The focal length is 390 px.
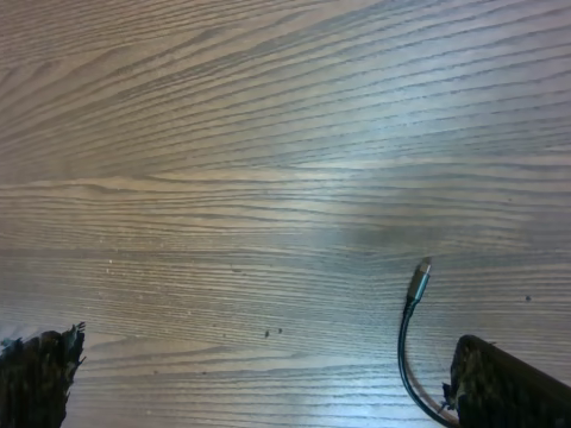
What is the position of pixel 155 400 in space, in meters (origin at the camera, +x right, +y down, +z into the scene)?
(-0.134, 0.191, 0.389)

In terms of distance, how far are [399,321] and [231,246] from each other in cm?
15.3

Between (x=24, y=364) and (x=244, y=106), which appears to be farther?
(x=244, y=106)

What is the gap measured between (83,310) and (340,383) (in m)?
0.274

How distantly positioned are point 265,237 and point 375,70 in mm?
159

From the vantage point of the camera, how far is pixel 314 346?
334 mm

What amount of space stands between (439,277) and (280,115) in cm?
17.8

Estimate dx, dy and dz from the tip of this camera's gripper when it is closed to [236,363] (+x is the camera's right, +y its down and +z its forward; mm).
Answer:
(-41, 105, 263)

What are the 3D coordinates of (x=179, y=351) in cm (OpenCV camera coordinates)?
(-10.5, 13.4, 37.3)

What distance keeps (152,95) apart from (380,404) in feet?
1.097

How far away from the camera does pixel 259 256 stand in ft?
1.105

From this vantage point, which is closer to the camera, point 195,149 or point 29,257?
point 195,149

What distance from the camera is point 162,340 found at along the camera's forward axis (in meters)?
0.377

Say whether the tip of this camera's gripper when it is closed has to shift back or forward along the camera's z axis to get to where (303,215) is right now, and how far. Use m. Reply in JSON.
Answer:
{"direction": "forward", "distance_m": 0.227}

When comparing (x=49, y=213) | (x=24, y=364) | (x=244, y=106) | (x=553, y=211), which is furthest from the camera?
(x=49, y=213)

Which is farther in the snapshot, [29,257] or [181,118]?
[29,257]

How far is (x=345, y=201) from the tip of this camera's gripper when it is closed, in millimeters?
227

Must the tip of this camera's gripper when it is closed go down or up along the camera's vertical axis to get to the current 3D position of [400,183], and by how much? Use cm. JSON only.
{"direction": "up", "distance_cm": 5.7}

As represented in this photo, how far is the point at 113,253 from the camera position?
379 mm

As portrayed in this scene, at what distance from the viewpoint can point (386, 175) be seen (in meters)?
0.300

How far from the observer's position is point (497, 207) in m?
0.283

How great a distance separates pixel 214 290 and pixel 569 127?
0.299m

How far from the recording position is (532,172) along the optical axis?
0.899 feet

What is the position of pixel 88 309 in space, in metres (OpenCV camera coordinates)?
(-0.209, 0.101, 0.397)

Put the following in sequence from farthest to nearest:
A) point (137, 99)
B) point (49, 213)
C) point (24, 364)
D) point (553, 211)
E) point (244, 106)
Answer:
point (49, 213) > point (137, 99) > point (244, 106) > point (553, 211) > point (24, 364)

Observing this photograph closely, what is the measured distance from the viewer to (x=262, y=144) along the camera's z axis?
1.062ft

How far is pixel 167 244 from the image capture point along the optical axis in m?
0.361
